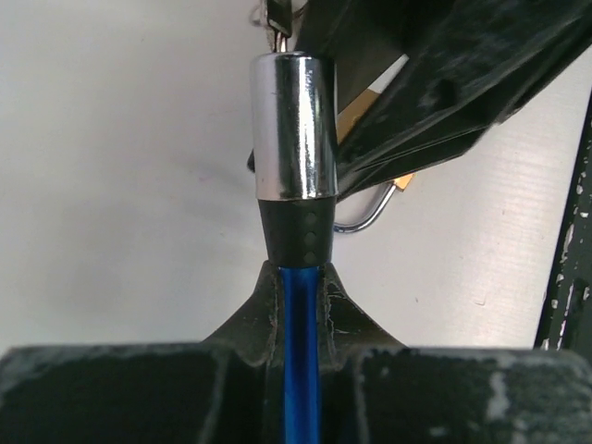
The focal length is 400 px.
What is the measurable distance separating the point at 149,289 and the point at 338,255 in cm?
14.3

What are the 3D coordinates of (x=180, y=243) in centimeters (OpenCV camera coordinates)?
(-8.6, 1.6, 30.2)

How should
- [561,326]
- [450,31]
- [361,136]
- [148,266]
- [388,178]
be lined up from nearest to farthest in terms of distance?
[450,31]
[361,136]
[388,178]
[561,326]
[148,266]

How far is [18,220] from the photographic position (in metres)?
0.321

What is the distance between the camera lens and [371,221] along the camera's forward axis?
281mm

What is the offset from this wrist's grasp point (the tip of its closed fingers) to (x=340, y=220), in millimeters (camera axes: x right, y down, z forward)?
(29, -19, 138)

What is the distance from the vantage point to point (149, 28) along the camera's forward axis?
1.069 ft

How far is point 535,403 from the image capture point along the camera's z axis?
3.1cm

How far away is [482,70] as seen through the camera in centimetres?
9.1

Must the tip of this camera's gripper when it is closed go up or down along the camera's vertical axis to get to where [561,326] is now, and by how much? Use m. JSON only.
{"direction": "down", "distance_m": 0.052}

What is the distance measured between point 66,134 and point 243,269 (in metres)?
0.183

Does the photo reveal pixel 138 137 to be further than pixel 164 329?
Yes

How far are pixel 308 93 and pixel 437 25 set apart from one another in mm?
36

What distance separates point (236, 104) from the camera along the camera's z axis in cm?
30.9

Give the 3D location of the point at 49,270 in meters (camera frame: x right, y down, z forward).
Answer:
(-0.191, 0.038, 0.313)

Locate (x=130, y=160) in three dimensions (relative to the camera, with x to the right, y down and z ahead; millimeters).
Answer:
(-129, -48, 315)

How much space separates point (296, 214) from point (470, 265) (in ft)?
0.667

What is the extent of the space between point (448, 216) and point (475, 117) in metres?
0.155

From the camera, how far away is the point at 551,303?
0.262 metres

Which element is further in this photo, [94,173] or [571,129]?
[94,173]

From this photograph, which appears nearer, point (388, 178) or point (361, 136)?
point (361, 136)

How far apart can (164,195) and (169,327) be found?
0.099 meters

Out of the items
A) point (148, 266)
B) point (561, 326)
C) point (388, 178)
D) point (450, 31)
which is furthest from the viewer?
point (148, 266)

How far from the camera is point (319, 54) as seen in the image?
0.352ft

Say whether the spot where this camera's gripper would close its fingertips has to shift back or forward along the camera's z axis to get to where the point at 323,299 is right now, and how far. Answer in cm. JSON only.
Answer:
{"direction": "back", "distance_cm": 4.5}

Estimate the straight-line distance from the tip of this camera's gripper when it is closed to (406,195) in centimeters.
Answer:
15.9

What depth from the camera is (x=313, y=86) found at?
106 mm
